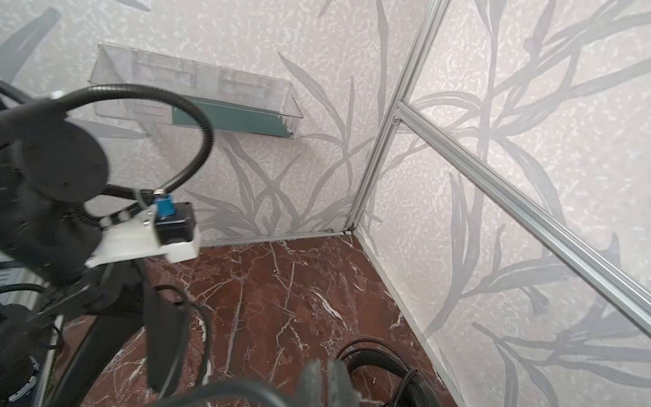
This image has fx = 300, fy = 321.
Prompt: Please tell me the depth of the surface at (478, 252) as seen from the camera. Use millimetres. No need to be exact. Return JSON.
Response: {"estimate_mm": 636}

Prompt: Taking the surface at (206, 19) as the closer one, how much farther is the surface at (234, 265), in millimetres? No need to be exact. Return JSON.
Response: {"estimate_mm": 194}

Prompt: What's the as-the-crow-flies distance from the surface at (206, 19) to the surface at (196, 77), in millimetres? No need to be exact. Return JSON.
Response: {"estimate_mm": 104}

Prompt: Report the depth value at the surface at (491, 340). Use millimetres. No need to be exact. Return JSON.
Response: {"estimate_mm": 616}

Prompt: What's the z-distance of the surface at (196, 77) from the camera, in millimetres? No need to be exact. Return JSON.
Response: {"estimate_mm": 601}

